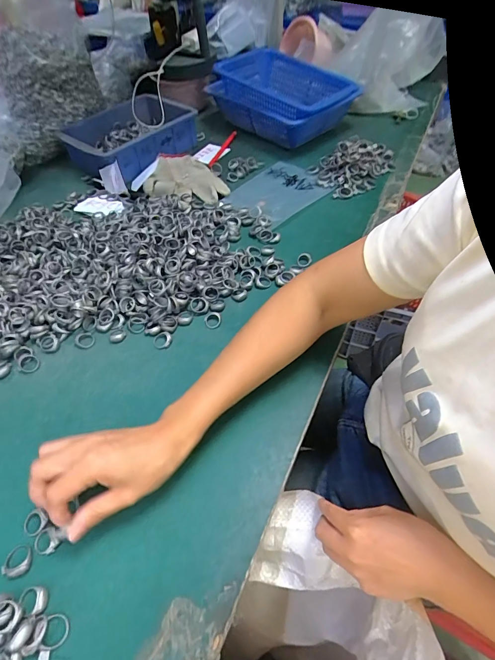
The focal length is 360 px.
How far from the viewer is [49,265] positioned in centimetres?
54.0

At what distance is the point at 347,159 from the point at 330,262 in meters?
0.41

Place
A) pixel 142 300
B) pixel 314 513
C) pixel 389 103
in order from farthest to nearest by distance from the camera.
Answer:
1. pixel 389 103
2. pixel 142 300
3. pixel 314 513

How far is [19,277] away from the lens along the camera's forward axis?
1.712ft

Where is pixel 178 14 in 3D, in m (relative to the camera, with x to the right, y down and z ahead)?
(-0.164, -0.749, 0.861)

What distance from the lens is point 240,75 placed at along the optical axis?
865 millimetres

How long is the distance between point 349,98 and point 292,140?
0.15 metres

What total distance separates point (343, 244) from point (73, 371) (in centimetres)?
43.7

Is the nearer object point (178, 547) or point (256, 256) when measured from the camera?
point (178, 547)

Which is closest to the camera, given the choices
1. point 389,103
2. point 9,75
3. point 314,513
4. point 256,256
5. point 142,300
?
point 314,513

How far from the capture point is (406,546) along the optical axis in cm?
30.1

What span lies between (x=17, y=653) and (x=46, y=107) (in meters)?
0.92

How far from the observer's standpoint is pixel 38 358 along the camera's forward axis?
0.46 metres

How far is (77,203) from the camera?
0.68m

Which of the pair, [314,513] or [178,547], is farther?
[314,513]

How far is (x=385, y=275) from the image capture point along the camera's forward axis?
1.060ft

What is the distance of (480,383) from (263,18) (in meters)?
1.08

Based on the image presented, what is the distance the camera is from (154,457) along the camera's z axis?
31.4 centimetres

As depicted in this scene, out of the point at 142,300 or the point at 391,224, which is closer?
the point at 391,224

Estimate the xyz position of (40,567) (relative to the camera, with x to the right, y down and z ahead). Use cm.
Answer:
(-17.9, 20.4, 31.2)

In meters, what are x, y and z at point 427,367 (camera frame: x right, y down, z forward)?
(0.142, 0.030, 0.286)

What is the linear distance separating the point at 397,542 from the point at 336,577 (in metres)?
0.13

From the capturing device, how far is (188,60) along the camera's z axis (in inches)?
34.48
